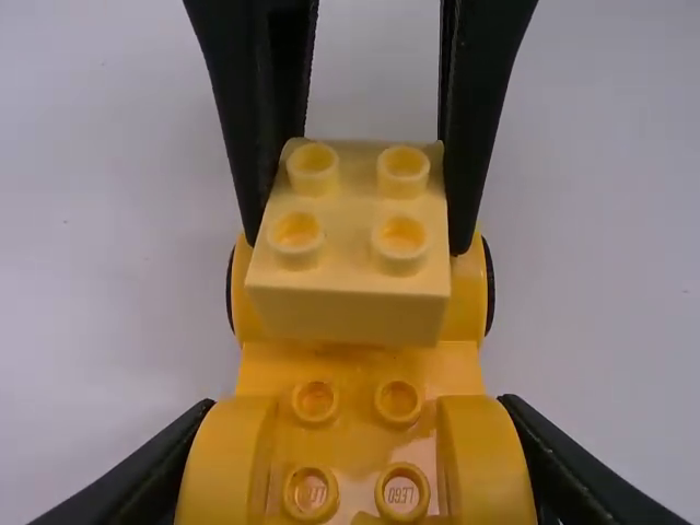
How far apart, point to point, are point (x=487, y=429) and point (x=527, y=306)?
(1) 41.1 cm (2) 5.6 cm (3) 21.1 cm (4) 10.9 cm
2

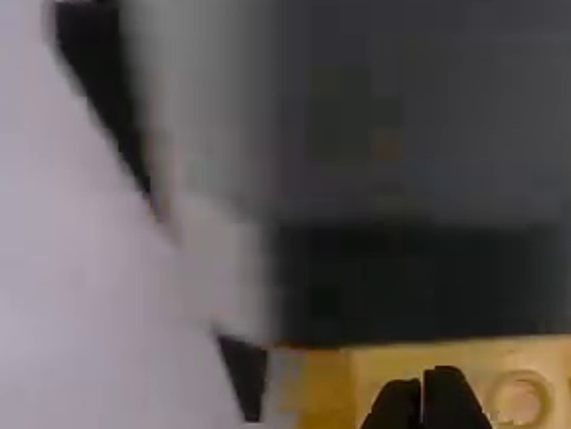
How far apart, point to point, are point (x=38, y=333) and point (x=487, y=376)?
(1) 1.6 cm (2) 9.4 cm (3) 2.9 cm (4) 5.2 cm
2

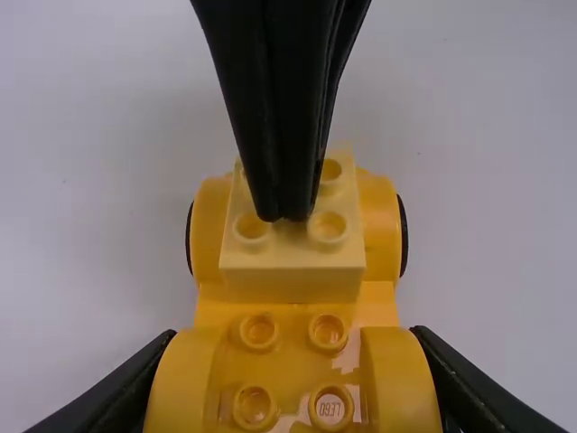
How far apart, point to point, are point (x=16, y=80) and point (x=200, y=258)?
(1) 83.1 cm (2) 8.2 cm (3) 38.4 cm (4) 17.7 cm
4

